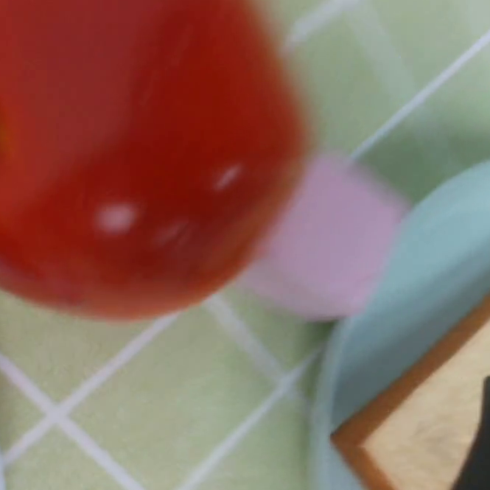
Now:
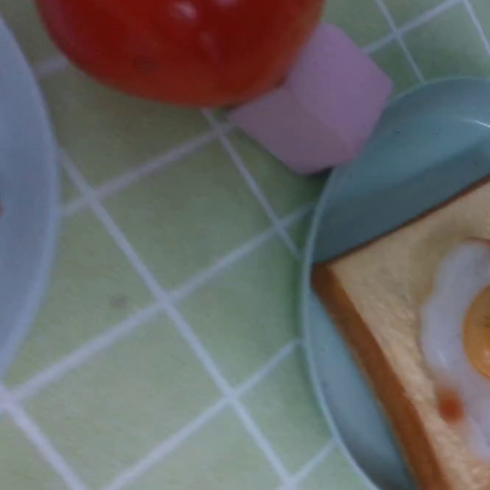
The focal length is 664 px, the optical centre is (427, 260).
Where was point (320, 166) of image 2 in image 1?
[328, 316]
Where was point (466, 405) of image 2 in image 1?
out of view
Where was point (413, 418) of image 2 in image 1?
out of view
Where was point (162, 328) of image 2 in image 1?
out of view
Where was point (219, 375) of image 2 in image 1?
out of view
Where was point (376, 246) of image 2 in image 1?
[404, 400]
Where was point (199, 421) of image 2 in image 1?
out of view
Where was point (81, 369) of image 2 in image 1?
out of view
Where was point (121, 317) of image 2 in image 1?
out of view
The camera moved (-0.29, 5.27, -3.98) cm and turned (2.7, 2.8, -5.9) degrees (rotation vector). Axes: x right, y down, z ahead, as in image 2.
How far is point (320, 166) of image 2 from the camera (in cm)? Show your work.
Match in image 1: (328, 316)
Lens distortion: small
Corrected for the turn = (328, 316) rotated by (-2.7, -2.8, 5.9) degrees = (287, 336)
Parallax in y = 336 − 166 = 170 px
Pixels from centre = 336 − 260 = 76 px
Depth = (focal length × move down − pixels from centre × move ahead) ÷ parallax = (664 × 5.27 − 76 × (-3.98)) ÷ 170 = (3499.28 − (-302.48)) ÷ 170 = 3801.76 ÷ 170 = 22.4 cm
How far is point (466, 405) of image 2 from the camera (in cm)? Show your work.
Match in image 1: out of view, so can't triangulate
Depth ≈ 23.6 cm
